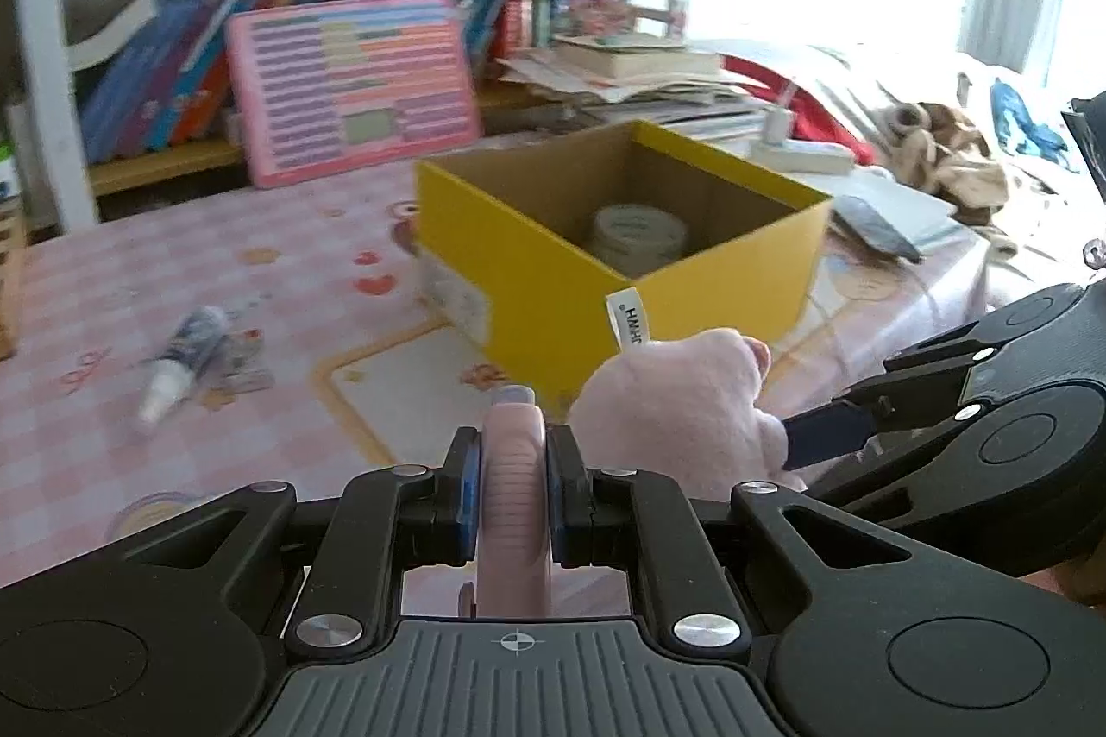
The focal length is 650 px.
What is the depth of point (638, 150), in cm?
58.8
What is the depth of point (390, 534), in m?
0.080
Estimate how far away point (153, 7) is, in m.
0.588
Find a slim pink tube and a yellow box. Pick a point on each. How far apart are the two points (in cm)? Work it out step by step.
Slim pink tube: at (511, 557), depth ≈ 10.7 cm
Yellow box: at (511, 273), depth ≈ 40.1 cm
Difference across the image ≈ 5.7 cm
Depth difference = 40.1 - 10.7 = 29.4 cm
Straight-line distance = √(difference across the image² + depth difference²) = √(5.7² + 29.4²) = 29.9 cm
